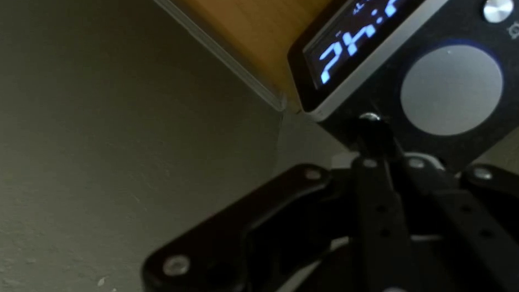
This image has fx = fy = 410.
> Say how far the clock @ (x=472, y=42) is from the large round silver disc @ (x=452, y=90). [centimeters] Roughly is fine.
2 cm
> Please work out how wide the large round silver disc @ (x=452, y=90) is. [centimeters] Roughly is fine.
4 cm
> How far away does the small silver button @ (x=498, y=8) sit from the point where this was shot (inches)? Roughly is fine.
6 in
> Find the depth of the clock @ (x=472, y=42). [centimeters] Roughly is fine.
15 cm
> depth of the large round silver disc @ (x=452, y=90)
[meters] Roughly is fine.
0.16 m
